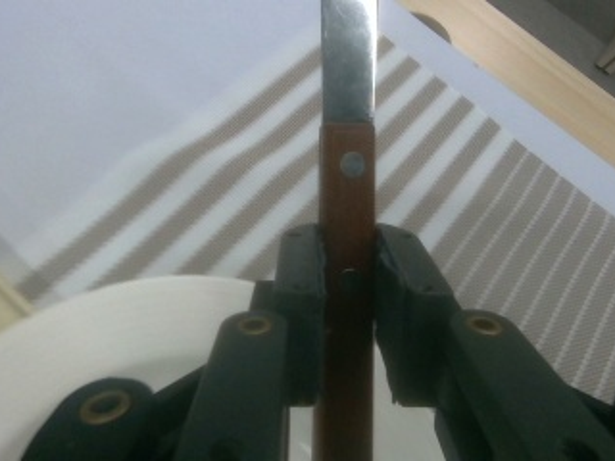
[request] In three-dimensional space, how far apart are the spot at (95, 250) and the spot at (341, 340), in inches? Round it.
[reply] 6 in
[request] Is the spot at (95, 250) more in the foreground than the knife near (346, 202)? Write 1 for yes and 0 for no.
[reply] 0
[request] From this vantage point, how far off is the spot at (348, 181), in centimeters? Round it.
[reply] 8 cm
